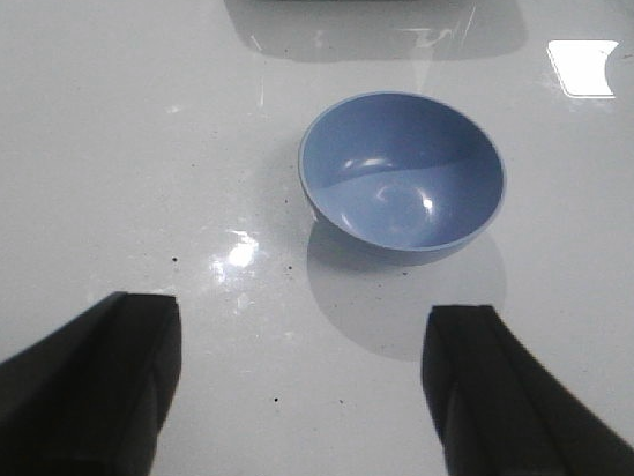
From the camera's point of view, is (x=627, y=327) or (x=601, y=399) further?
(x=627, y=327)

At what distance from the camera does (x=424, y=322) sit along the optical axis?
370 millimetres

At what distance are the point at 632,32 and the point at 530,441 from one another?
0.588 metres

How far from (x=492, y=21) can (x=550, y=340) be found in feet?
1.081

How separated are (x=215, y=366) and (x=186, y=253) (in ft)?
0.273

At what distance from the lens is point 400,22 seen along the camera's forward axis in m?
0.538

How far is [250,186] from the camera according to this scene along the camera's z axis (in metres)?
0.422

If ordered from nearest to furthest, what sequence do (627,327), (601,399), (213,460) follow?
(213,460), (601,399), (627,327)

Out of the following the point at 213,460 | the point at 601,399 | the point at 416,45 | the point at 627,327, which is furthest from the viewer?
the point at 416,45

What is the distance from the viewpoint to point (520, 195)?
0.430 metres

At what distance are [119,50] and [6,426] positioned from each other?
48.6 centimetres

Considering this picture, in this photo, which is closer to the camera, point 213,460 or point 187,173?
point 213,460

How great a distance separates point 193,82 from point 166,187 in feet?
0.375

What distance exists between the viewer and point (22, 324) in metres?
0.355

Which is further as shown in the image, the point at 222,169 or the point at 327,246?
the point at 222,169

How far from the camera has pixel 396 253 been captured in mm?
338

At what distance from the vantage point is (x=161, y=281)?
1.231ft

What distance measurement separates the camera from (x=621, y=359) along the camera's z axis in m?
0.362

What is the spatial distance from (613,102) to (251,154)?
31.6 centimetres

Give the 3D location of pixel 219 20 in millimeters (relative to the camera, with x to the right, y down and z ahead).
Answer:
(-92, -206, 527)

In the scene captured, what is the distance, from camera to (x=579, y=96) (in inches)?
19.40

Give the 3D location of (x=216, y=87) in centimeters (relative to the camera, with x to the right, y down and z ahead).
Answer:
(-8.6, -12.9, 47.7)

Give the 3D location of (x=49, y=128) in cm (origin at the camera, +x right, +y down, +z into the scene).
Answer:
(-21.1, -8.6, 44.3)
